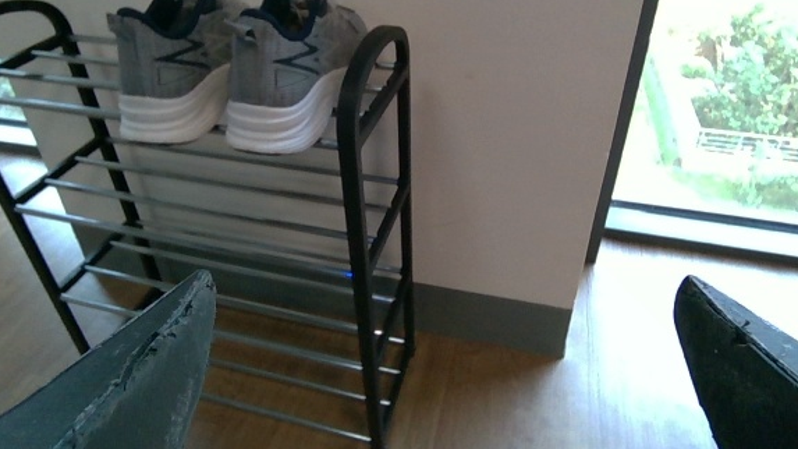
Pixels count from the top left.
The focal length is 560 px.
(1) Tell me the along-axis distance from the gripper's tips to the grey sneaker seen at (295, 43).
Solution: 0.364 metres.
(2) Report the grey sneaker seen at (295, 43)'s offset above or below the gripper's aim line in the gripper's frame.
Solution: 0.071 metres down.
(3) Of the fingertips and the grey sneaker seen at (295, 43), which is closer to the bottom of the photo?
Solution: The fingertips.
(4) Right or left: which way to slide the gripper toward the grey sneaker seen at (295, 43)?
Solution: Left.
